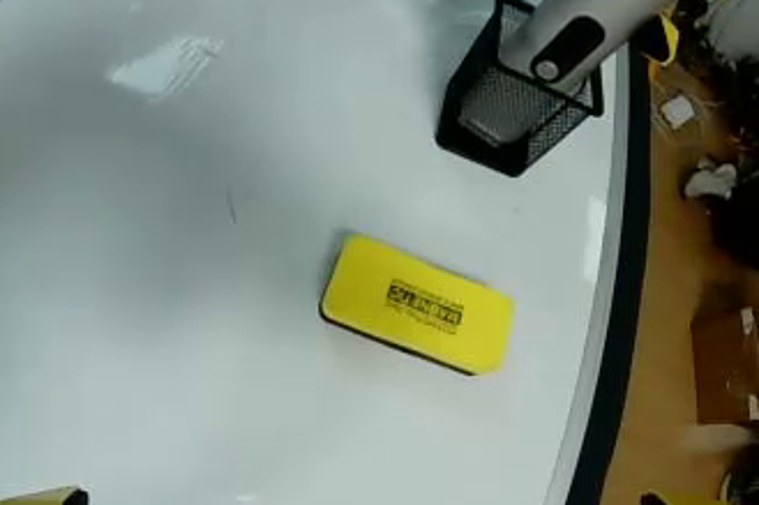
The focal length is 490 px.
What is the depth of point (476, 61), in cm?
27.9
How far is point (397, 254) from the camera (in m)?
0.277
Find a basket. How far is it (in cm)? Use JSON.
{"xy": [504, 118], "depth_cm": 28.8}
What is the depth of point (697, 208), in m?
1.516
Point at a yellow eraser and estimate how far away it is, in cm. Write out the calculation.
Position in the image: (386, 296)
Endpoints: (332, 273), (506, 340)
Size in pixels = √((506 - 332)² + (340 - 273)²) = 186 px
True size ≈ 10.9 cm
Distance = focal length · true size / size in pixels = 490 · 10.9 / 186 = 28.7 cm
